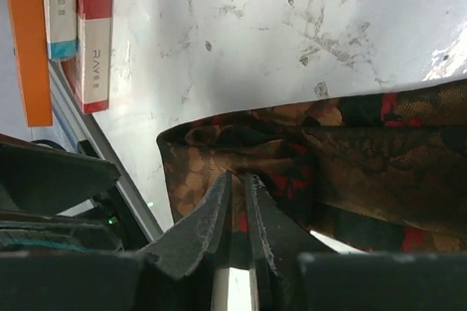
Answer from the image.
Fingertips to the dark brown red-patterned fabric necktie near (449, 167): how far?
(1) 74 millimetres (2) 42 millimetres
1
